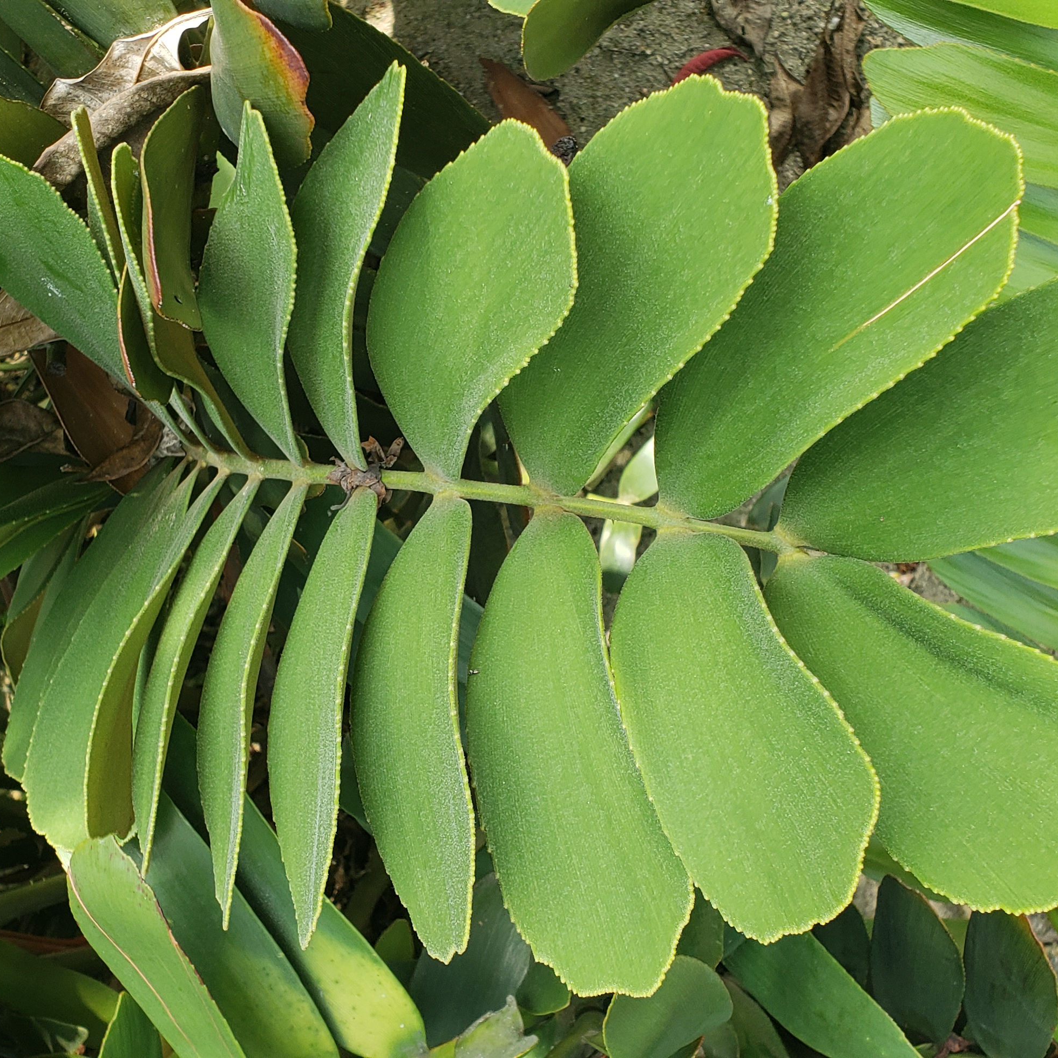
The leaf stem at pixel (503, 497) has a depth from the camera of 36 centimeters.
